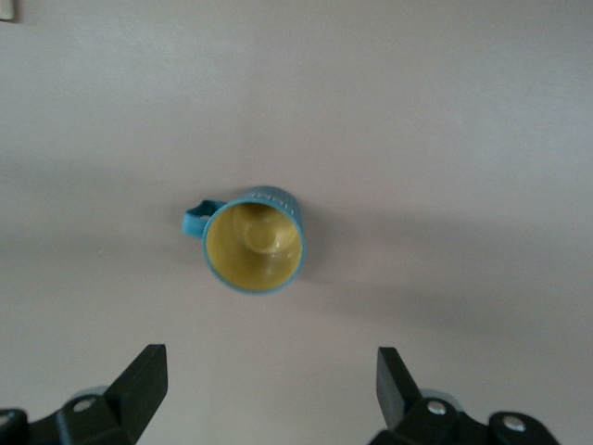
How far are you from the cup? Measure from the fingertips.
about 23.4 centimeters
